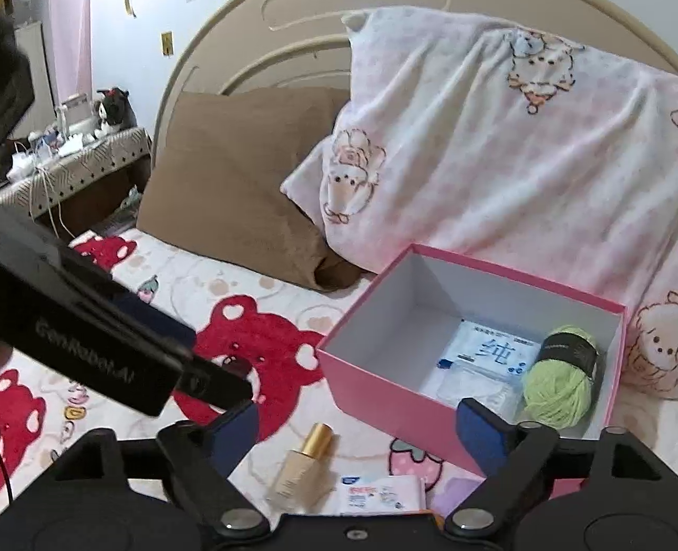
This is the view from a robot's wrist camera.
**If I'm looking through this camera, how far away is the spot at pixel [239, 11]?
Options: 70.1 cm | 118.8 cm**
70.1 cm

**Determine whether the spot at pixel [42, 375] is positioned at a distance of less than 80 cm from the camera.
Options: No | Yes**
Yes

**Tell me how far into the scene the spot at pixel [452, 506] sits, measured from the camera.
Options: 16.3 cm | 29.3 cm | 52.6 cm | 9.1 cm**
29.3 cm

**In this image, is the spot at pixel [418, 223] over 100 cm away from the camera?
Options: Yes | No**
No

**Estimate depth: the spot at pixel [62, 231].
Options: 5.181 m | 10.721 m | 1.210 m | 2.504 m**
1.210 m

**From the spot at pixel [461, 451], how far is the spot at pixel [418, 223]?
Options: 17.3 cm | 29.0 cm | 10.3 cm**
29.0 cm

